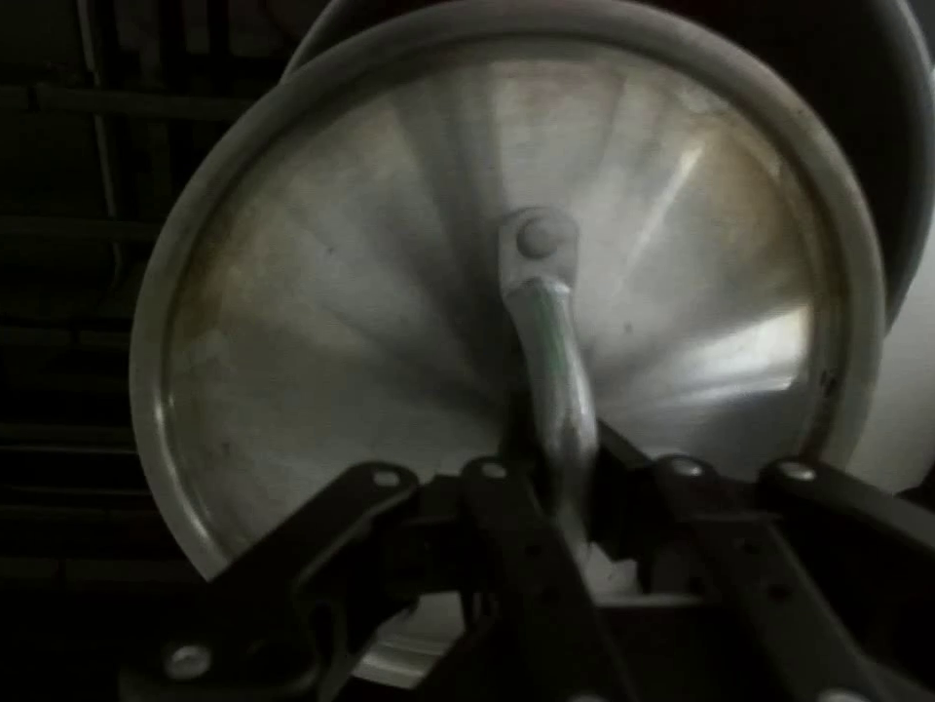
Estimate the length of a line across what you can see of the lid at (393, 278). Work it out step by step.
Real size ≈ 17.7 cm
Edges: (135, 325), (860, 194)
Size in pixels = √((860 - 135)² + (325 - 194)²) = 737 px
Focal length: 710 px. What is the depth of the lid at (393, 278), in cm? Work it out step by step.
Distance = focal length · real size / size in pixels = 710 · 17.7 / 737 = 17.1 cm
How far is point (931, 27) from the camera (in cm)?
28.2
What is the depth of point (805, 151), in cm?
16.4
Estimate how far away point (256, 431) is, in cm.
18.6
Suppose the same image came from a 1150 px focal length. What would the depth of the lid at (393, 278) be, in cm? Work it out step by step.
Distance = focal length · real size / size in pixels = 1150 · 17.7 / 737 = 27.6 cm
